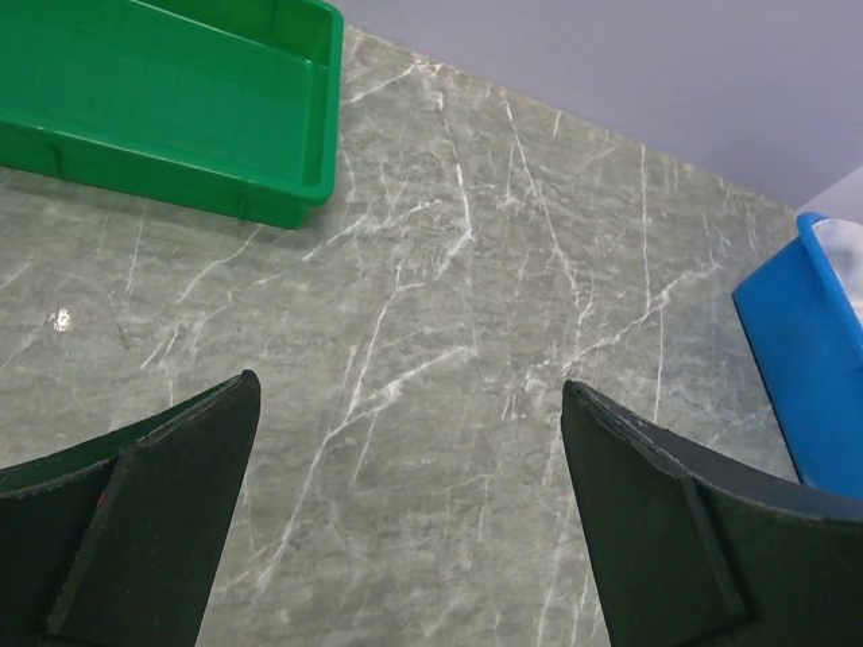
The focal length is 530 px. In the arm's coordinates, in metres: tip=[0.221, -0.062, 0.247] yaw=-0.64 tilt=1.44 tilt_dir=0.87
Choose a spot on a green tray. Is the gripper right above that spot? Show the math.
Green tray: pixel (198, 104)
Spot straight below the gripper: (260, 527)
Gap right in the picture ~ -0.116 m
Gap up in the picture ~ 0.342 m
Picture right, in the arm's axes = (cos(yaw), sin(yaw)) = (cos(-0.64), sin(-0.64)) = (0.802, -0.597)
Picture up, in the arm's axes = (-sin(yaw), cos(yaw)) = (0.597, 0.802)
Move = gap right * picture right + gap up * picture up = -0.116 * (0.802, -0.597) + 0.342 * (0.597, 0.802) = (0.111, 0.344) m
New position = tip + move = (0.221, -0.062) + (0.111, 0.344) = (0.332, 0.282) m
Distance to move = sqrt(0.111**2 + 0.344**2) = 0.361 m
Lined up (within 0.02 m)? 0.361 >= 0.02, so no
